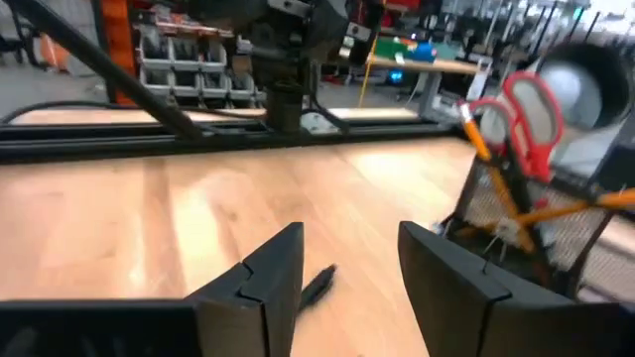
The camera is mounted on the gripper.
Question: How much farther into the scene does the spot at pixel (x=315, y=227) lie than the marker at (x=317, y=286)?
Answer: ~7.1 cm

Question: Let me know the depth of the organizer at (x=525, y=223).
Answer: ~26.8 cm

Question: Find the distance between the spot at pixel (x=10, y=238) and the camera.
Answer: ~25.0 cm

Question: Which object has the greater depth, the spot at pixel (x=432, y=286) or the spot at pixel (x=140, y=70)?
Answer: the spot at pixel (x=140, y=70)

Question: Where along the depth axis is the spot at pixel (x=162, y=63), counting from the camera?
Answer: ~170.8 cm

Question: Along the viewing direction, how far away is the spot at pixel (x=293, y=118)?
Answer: ~47.4 cm

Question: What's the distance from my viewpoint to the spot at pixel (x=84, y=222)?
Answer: ~27.7 cm

